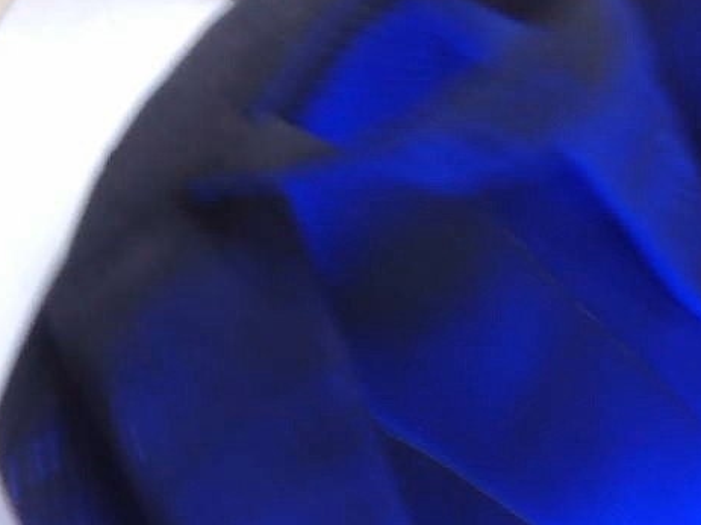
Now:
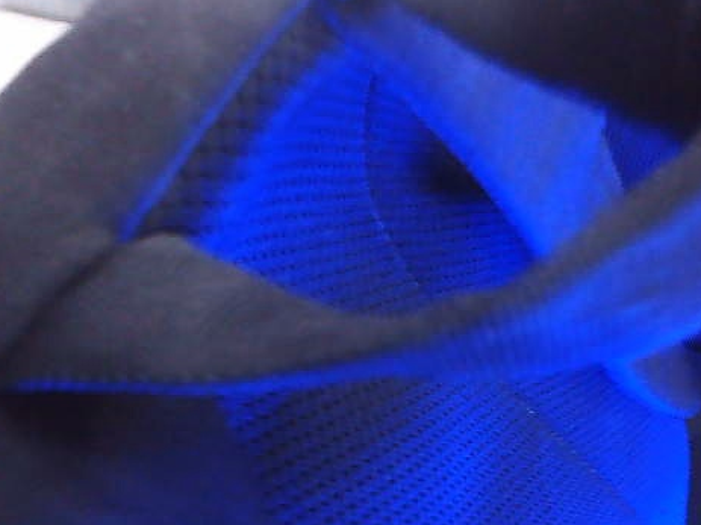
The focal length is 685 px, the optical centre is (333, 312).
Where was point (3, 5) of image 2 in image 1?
out of view
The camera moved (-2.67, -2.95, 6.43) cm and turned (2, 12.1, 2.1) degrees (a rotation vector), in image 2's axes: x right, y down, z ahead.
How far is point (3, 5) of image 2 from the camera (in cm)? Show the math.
Match in image 1: out of view, so can't triangulate
Depth ≈ 19.9 cm
